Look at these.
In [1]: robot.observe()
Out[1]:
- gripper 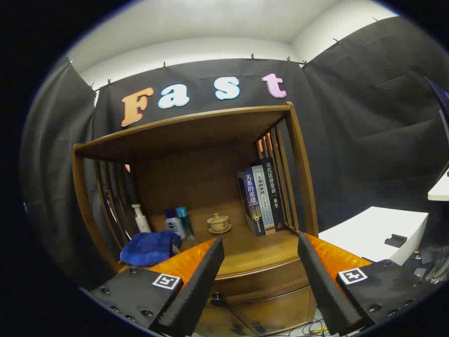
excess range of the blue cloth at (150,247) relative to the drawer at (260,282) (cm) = 10.3
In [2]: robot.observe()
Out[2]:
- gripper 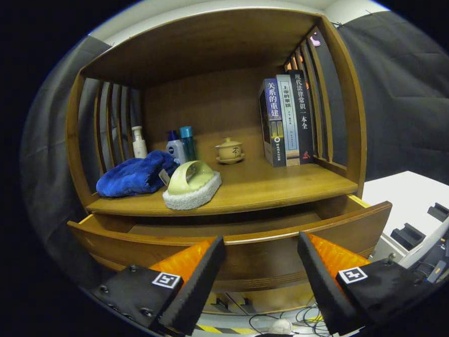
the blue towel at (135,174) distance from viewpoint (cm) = 31.2
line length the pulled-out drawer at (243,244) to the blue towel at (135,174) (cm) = 27.9
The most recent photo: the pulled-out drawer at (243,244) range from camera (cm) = 13.1
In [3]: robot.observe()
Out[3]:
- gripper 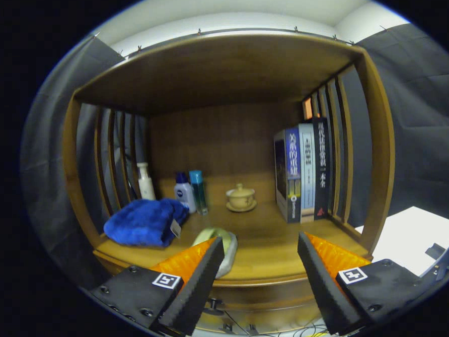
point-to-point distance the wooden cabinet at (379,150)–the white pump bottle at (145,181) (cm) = 58.5
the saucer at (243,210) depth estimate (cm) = 46.8
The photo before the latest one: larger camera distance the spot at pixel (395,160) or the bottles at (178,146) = spot at pixel (395,160)
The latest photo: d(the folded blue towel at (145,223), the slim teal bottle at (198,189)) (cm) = 20.6
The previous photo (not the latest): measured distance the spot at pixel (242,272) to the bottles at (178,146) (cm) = 45.6
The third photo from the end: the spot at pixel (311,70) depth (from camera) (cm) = 120.9
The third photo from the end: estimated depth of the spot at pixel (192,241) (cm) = 56.6
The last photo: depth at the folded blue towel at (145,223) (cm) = 31.8
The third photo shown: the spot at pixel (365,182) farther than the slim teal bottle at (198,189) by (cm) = 23.6
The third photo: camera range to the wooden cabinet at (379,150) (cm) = 15.0
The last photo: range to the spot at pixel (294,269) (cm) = 19.0
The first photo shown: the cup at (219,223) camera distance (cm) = 58.2
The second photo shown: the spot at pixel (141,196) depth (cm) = 32.2
